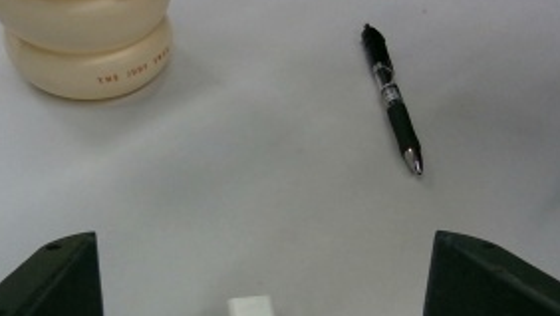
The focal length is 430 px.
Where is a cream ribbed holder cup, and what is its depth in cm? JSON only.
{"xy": [88, 32], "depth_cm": 22.7}
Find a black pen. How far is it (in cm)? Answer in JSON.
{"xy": [372, 38], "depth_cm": 32.0}
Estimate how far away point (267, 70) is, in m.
0.304
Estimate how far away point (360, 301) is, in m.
0.207
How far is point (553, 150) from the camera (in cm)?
28.3
